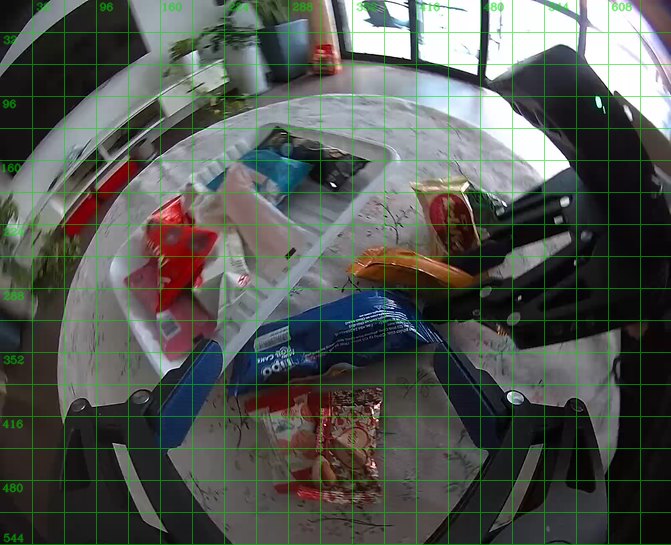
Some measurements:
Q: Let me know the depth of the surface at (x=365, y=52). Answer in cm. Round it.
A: about 184 centimeters
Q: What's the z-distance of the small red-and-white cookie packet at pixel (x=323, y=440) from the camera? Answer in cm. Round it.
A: about 13 centimeters
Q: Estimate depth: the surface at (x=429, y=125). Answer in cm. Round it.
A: about 29 centimeters
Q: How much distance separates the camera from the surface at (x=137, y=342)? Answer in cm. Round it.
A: about 19 centimeters
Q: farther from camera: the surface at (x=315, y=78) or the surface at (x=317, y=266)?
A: the surface at (x=315, y=78)
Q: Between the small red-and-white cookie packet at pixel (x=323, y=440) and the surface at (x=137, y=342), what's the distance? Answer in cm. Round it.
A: about 19 centimeters
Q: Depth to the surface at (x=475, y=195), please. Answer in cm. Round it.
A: about 19 centimeters
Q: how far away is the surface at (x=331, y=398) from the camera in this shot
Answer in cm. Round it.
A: about 14 centimeters
